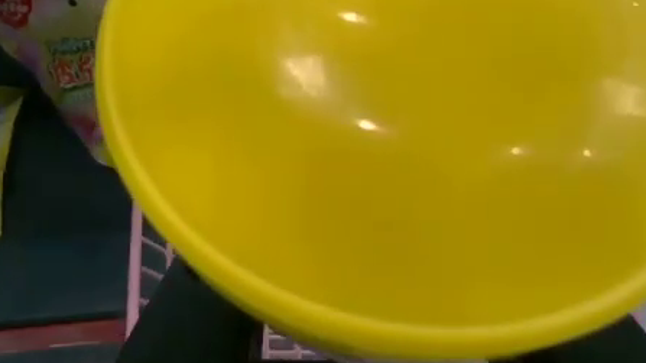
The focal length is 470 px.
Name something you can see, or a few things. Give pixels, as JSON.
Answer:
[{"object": "yellow lid", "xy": [421, 113]}]

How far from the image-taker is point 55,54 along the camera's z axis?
43.4 centimetres

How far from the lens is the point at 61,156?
1.840 feet

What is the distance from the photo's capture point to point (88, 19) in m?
0.413

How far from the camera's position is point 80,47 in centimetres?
42.7

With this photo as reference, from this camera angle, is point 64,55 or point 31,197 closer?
point 64,55

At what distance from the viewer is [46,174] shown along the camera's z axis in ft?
1.822

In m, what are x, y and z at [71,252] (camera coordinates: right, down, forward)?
(-0.276, 0.078, 0.528)

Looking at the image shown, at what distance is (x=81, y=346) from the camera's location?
52.3 cm

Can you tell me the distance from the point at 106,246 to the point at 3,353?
15.7cm

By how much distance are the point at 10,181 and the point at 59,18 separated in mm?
240

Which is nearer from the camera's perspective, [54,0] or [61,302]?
[54,0]

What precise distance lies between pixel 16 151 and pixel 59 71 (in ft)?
0.582

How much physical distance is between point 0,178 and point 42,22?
0.727ft

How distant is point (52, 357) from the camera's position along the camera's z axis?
527 mm

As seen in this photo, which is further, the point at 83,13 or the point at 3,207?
the point at 3,207

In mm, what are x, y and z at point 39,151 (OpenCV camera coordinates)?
(-335, -36, 563)

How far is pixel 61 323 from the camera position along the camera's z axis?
1.673 feet
